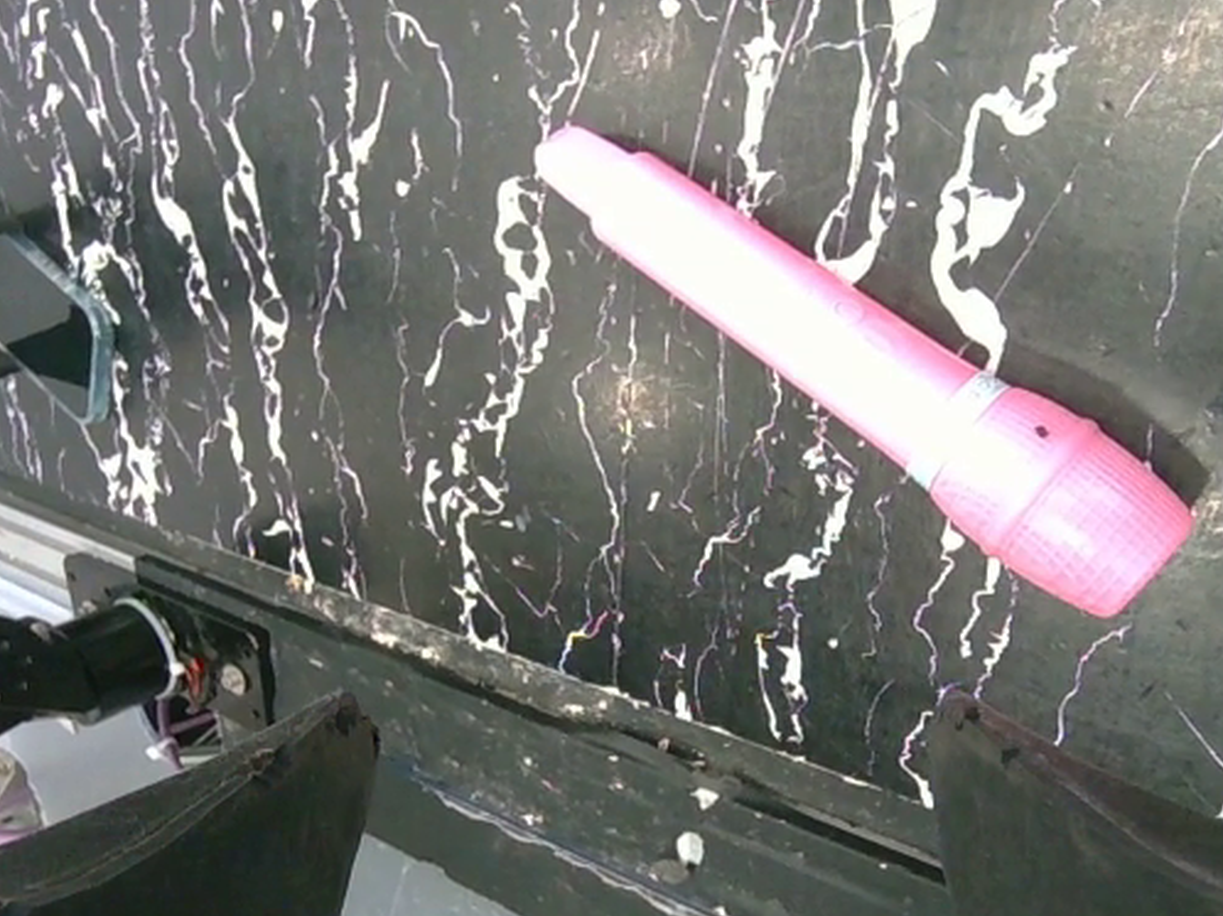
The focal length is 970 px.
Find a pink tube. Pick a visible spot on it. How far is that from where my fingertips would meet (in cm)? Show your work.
Where the fingertips would meet: pixel (647, 712), depth ~ 14.9 cm
Pink tube: pixel (1017, 470), depth ~ 25.4 cm
Ahead = object depth - fingertip depth = 25.4 - 14.9 = 10.5 cm
Right of the fingertips ~ 9.7 cm
Down from the fingertips ~ -5.0 cm
Total distance = sqrt(ahead**2 + right**2 + down**2) = sqrt(10.5**2 + 9.7**2 + (-5.0)**2) = 15.1 cm
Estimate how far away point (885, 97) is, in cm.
28.0
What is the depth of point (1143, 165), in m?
0.252
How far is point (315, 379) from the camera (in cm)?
45.2
